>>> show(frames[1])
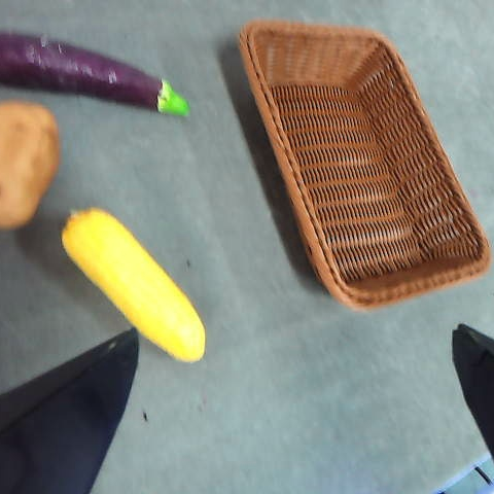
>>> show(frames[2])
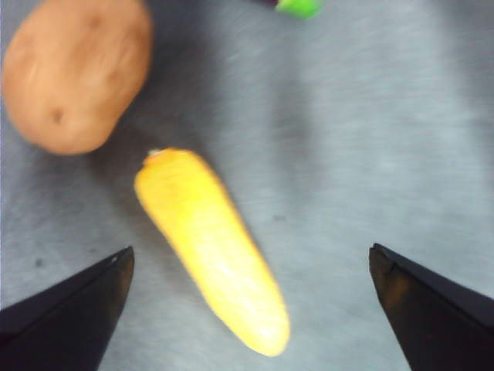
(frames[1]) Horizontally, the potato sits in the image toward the left.
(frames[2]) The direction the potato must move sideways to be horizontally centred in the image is right.
